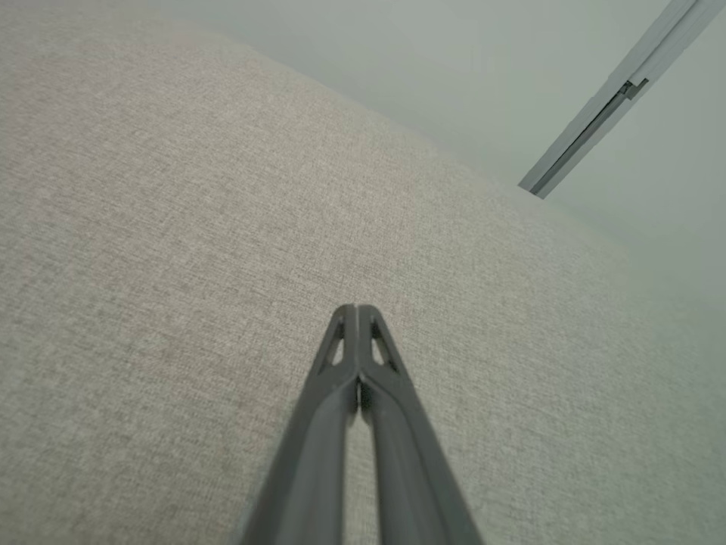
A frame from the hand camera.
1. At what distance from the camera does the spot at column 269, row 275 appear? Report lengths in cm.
16.4 centimetres
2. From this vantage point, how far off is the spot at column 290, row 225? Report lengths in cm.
19.1 centimetres
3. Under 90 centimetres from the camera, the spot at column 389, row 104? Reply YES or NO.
YES
